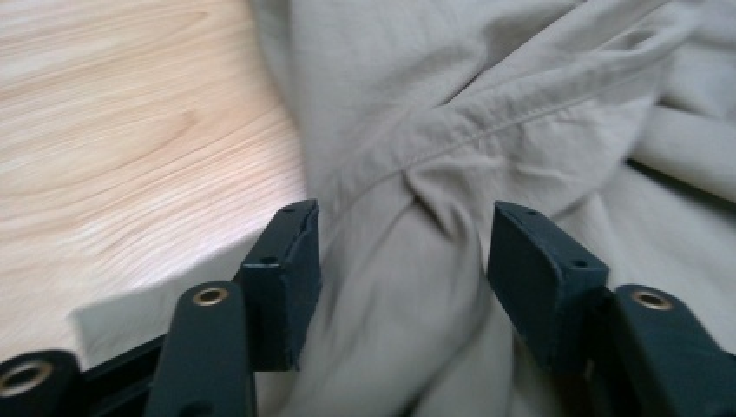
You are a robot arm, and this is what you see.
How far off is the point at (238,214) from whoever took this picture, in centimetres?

14.1

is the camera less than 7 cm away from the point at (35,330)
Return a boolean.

false

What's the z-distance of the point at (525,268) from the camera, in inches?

3.2

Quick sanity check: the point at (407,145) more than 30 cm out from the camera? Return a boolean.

false

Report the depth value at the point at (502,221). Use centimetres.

9.3

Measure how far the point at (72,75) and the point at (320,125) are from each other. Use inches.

4.5

